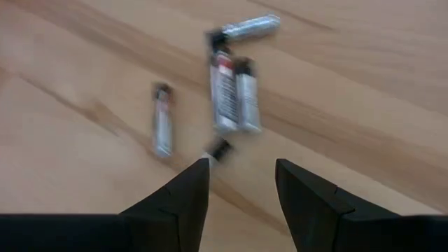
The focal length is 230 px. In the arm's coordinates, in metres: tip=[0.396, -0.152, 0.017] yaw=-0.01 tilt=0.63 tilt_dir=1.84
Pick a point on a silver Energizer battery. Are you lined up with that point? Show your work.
Silver Energizer battery: pixel (162, 138)
Where the gripper would land if lowered straight down: (251, 170)
Error right in the image ≈ -0.053 m
Error up in the image ≈ 0.020 m
Image right, in the arm's axes = (cos(yaw), sin(yaw)) = (cos(-0.01), sin(-0.01)) = (1.000, -0.010)
Image up, in the arm's axes = (-sin(yaw), cos(yaw)) = (0.010, 1.000)
Move = error right × image right + error up × image up = -0.053 × (1.000, -0.010) + 0.020 × (0.010, 1.000) = (-0.053, 0.021) m
Goal = tip + move = (0.396, -0.152) + (-0.053, 0.021) = (0.343, -0.131) m
Length of the move = √((-0.053)² + 0.021²) = 0.057 m
Lined up (within 0.02 m)? 0.057 ≥ 0.02, so no
